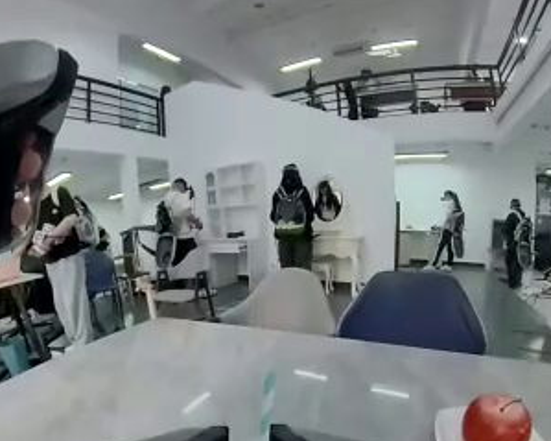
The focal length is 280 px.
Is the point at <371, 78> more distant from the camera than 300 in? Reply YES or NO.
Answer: NO
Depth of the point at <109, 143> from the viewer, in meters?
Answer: Around 4.096 m.
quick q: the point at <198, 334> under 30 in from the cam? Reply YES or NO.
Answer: YES
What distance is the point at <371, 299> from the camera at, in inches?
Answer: Depth: 32.0 in.
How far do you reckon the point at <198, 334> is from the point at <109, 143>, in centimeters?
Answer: Roughly 453.1 cm.
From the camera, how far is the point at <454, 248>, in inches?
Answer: Estimated at 187.7 in.
